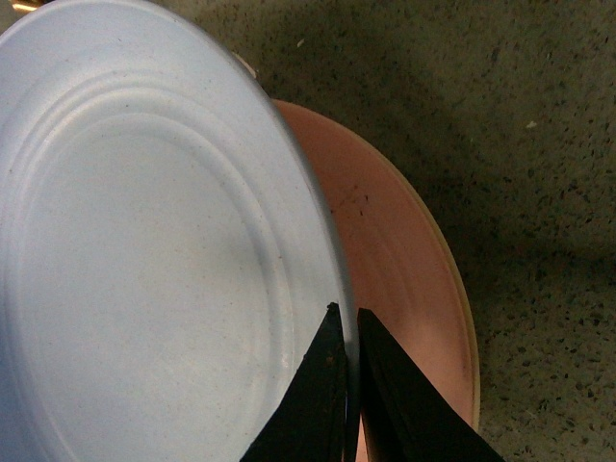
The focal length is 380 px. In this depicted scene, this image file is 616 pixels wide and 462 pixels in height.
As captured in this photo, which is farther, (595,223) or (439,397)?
(595,223)

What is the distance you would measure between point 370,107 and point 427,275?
8.6 cm

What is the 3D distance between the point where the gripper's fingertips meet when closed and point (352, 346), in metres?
0.017

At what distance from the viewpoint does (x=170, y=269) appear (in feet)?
0.450

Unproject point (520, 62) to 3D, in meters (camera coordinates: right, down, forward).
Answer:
(0.082, -0.067, 0.147)

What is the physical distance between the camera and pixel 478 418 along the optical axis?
0.137 m

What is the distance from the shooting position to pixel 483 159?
151 mm

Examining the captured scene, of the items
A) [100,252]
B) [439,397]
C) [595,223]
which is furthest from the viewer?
[100,252]

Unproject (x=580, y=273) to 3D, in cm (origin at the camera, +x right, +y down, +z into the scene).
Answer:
(9.5, 1.3, 13.3)

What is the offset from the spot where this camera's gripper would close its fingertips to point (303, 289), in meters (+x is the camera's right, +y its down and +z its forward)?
(-0.009, -0.006, 0.015)

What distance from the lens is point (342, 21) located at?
0.190 metres

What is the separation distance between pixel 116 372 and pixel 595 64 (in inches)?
8.36

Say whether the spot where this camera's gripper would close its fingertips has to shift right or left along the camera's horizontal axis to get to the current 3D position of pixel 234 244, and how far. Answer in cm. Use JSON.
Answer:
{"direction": "left", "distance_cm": 3.2}

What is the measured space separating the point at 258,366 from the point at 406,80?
0.442ft

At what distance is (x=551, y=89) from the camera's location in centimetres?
14.1

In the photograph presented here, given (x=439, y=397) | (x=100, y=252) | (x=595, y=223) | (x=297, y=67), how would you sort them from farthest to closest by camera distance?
(x=297, y=67) → (x=100, y=252) → (x=595, y=223) → (x=439, y=397)

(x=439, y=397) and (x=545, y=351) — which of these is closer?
(x=439, y=397)

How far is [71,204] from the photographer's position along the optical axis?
161 millimetres

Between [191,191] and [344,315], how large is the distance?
76 millimetres

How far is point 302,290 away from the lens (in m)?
0.116

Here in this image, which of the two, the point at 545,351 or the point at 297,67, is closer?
the point at 545,351

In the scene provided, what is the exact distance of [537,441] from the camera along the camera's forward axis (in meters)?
0.136

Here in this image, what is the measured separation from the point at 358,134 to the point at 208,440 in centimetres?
14.0

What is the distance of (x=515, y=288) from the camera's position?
14.2 cm

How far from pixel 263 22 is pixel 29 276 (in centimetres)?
17.9

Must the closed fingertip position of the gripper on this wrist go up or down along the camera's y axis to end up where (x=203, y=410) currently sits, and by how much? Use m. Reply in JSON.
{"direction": "down", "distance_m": 0.039}

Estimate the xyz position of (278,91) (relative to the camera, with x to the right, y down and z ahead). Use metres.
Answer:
(-0.016, -0.077, 0.206)
